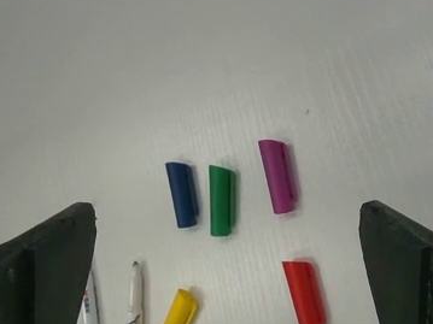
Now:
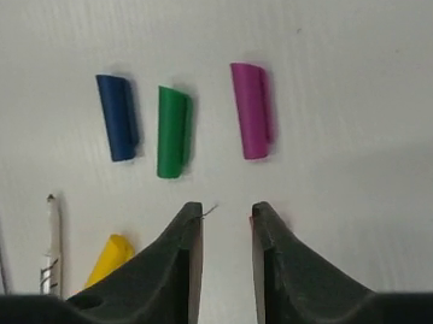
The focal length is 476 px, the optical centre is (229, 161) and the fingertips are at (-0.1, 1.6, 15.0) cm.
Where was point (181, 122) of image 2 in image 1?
[227, 191]
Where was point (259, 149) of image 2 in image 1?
[285, 205]
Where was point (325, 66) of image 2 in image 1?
[329, 135]
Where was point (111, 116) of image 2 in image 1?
[176, 192]
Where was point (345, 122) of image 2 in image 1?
[350, 176]
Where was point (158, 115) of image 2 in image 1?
[209, 187]
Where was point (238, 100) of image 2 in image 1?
[265, 168]
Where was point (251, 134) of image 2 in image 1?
[277, 193]
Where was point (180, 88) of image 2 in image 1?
[225, 166]
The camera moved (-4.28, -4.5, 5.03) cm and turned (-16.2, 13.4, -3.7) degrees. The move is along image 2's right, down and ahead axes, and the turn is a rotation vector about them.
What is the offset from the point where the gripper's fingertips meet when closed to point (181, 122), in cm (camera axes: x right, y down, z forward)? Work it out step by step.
Match in image 1: (227, 191)
Lens distortion: small
Corrected for the turn = (227, 191) rotated by (16.2, -13.4, 3.7) degrees = (114, 49)
Disparity in y = 49 - 122 = -73 px
Pixels from centre = 49 - 161 = -112 px
Depth = (focal length * move down - pixels from centre * move ahead) / disparity = (476 * (-4.5) - (-112) * 5.03) / (-73) = (-2142 - (-563.36)) / (-73) = -1578.64 / (-73) = 21.6 cm
Right of the camera = (x - centre x) * depth / focal length = (181 - 229) * 21.6 / 476 = -2.2 cm
Down from the camera = (y - centre y) * depth / focal length = (122 - 161) * 21.6 / 476 = -1.8 cm
From the fingertips = (right, down, depth) - fingertips = (-2.2, -1.8, 21.6) - (-0.1, 1.6, 15.0) = (-2.1, -3.4, 6.6) cm
Between the fingers? no
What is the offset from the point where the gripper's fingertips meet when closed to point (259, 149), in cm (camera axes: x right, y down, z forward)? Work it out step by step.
Match in image 1: (285, 205)
Lens distortion: small
Corrected for the turn = (285, 205) rotated by (16.2, -13.4, 3.7) degrees = (174, 69)
Disparity in x = 174 - 259 = -85 px
Pixels from centre = 174 - 229 = -55 px
Depth = (focal length * move right - pixels from centre * move ahead) / disparity = (476 * (-4.28) - (-55) * 5.03) / (-85) = (-2037.28 - (-276.65)) / (-85) = -1760.63 / (-85) = 20.7 cm
Right of the camera = (x - centre x) * depth / focal length = (259 - 229) * 20.7 / 476 = 1.3 cm
Down from the camera = (y - centre y) * depth / focal length = (149 - 161) * 20.7 / 476 = -0.5 cm
From the fingertips = (right, down, depth) - fingertips = (1.3, -0.5, 20.7) - (-0.1, 1.6, 15.0) = (1.4, -2.1, 5.7) cm
Between the fingers? no
